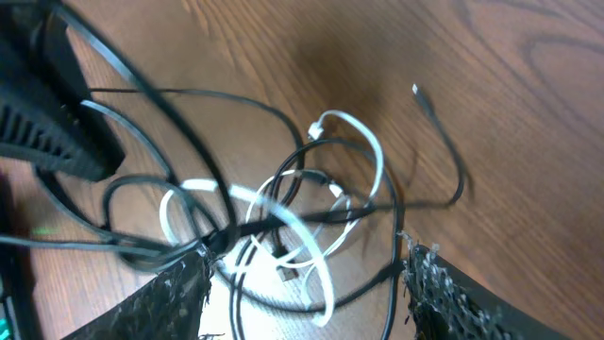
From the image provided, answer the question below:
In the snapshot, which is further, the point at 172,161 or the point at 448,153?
the point at 172,161

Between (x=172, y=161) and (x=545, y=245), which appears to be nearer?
(x=545, y=245)

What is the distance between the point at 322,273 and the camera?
0.30 m

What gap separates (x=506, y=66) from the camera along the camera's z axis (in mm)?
304

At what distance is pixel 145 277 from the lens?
13.71 inches

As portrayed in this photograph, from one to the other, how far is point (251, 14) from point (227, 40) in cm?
4.8

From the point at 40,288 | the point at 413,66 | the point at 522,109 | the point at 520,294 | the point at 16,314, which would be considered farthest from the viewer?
the point at 40,288

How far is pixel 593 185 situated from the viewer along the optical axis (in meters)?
0.26

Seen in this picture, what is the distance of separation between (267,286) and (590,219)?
0.29 meters

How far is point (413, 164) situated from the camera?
0.30 meters

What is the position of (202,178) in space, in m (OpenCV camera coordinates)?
(-0.115, 0.012, 0.364)

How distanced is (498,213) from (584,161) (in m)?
0.09

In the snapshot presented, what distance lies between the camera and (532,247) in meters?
0.26

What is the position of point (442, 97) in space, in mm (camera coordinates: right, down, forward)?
(147, -73, 313)

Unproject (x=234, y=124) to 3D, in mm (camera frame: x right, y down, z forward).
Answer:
(-79, -54, 374)

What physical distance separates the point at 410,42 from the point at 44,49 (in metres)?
0.33

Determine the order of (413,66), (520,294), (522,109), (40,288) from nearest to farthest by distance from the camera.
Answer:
(520,294), (522,109), (413,66), (40,288)

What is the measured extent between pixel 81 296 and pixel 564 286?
49.4 cm

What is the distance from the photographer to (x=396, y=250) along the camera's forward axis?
284 millimetres

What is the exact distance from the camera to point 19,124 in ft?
0.45

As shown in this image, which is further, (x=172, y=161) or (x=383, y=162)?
(x=172, y=161)

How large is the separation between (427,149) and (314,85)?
14.6 centimetres

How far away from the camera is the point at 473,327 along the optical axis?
62mm
